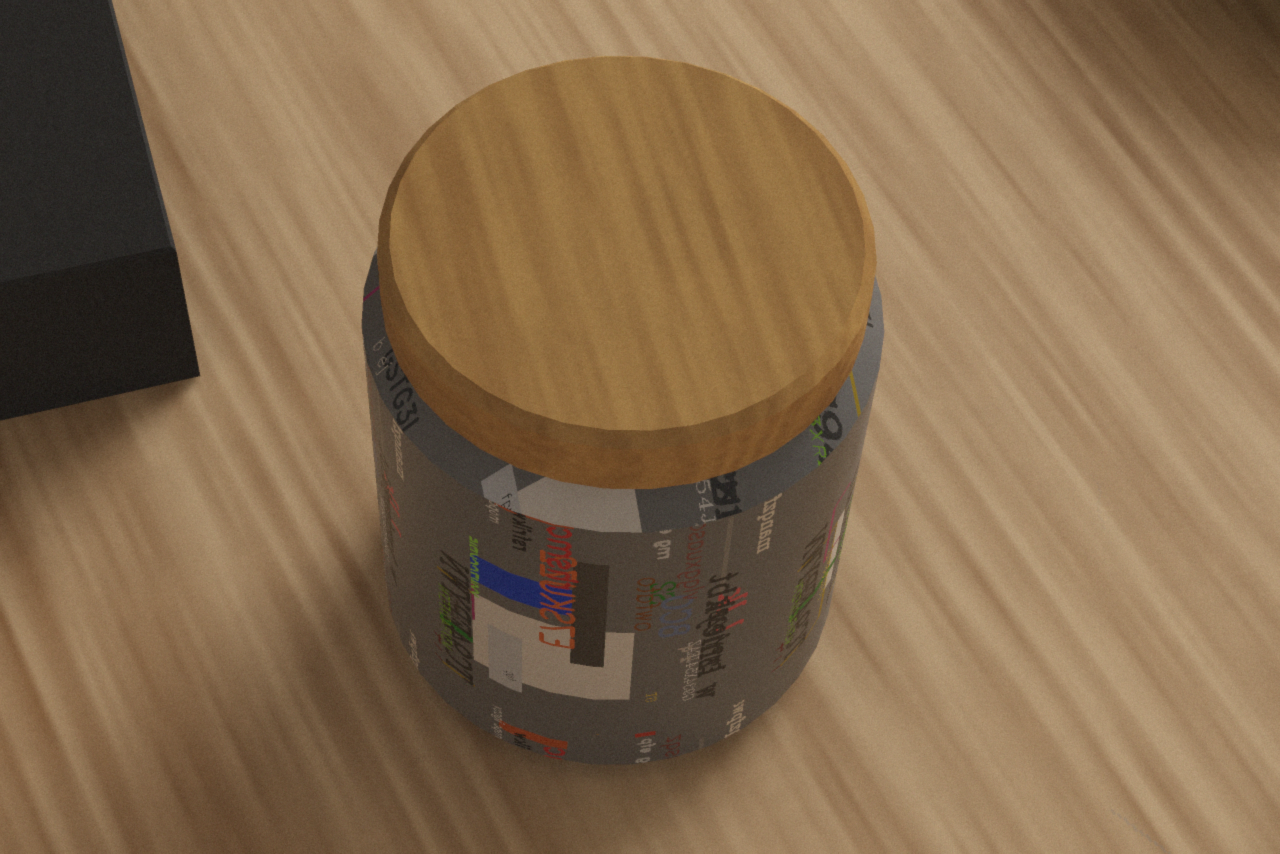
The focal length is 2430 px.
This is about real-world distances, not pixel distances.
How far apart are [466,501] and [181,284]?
0.364 ft

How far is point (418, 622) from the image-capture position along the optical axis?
0.430 metres

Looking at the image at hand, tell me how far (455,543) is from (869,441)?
122mm

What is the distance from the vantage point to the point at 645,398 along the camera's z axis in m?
0.362

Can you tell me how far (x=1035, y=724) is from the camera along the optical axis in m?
0.453

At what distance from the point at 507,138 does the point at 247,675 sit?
0.405 feet

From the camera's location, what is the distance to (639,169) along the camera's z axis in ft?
1.269

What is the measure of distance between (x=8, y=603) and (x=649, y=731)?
12.6 cm

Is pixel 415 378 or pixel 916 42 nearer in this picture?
pixel 415 378

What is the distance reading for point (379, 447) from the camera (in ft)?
1.322

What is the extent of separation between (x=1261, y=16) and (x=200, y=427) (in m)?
0.259

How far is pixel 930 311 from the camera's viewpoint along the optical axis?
1.661 ft

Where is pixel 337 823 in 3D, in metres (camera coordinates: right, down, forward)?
(-0.054, 0.071, 0.437)

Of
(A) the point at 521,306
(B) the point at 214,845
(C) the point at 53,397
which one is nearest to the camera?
(A) the point at 521,306

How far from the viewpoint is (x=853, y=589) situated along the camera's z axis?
0.468 metres

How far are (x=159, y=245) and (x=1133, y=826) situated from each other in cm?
20.9

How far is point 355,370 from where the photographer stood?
49.2 cm

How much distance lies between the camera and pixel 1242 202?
0.526 metres

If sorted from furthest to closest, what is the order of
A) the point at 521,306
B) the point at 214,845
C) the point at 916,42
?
1. the point at 916,42
2. the point at 214,845
3. the point at 521,306

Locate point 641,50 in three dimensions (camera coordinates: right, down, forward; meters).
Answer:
(0.000, -0.084, 0.544)

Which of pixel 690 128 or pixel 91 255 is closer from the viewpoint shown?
pixel 690 128

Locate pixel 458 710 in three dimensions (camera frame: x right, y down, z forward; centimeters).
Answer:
(-3.3, 5.2, 44.3)
